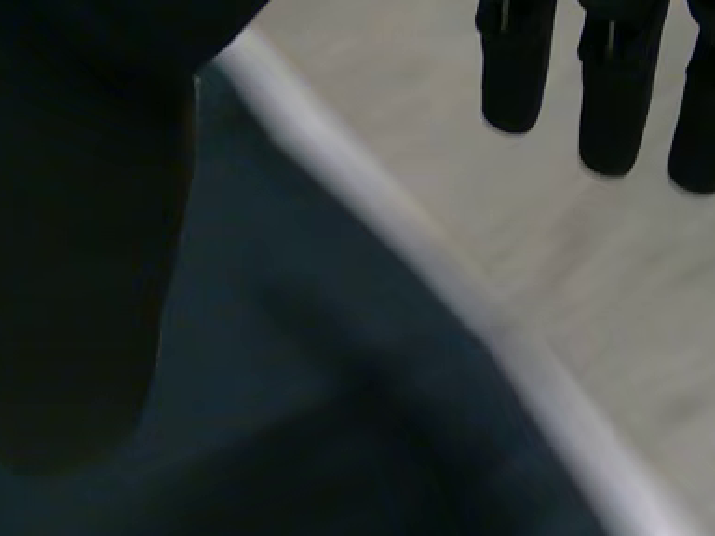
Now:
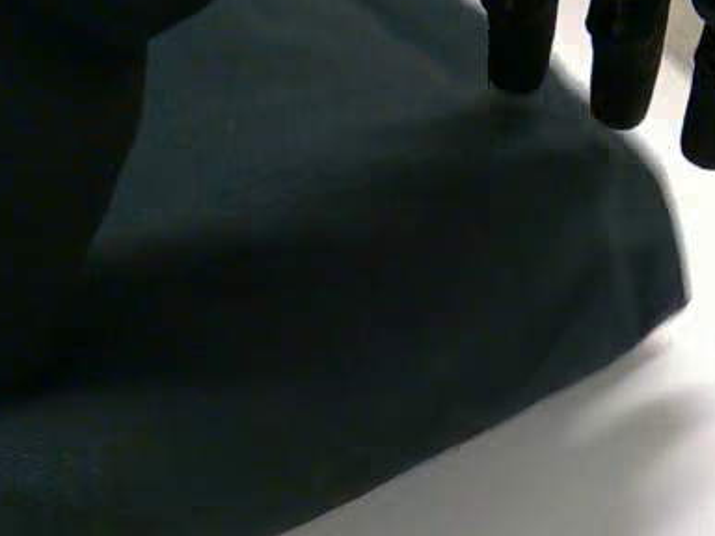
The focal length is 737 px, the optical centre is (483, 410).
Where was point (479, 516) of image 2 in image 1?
out of view
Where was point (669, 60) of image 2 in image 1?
[401, 228]
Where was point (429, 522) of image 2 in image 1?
out of view
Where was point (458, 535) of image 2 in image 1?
out of view
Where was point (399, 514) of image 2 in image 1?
out of view
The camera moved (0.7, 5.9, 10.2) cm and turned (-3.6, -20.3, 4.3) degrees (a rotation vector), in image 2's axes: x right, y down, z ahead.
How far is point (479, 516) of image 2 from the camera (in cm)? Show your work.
Match in image 1: out of view, so can't triangulate
Depth by eye ≈ 16.2 cm
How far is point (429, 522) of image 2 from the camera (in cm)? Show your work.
Match in image 1: out of view, so can't triangulate
Depth by eye ≈ 15.5 cm
